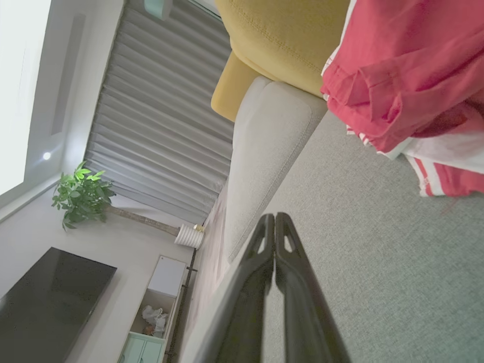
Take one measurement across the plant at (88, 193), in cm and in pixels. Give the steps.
Actual size: about 73.8 cm
Endpoints: (57, 208), (112, 183)
Size in the image = sqrt((112 - 57)^2 + (208 - 183)^2) = 60 px
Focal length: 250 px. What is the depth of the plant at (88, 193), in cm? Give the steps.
Distance from the camera = focal length * actual size / size in the image = 250 * 73.8 / 60 = 307.5 cm
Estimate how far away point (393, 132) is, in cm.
14.6
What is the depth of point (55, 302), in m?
2.23
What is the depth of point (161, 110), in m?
3.56
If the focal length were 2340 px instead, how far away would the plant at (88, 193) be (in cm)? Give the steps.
Distance from the camera = focal length * actual size / size in the image = 2340 * 73.8 / 60 = 2878.2 cm
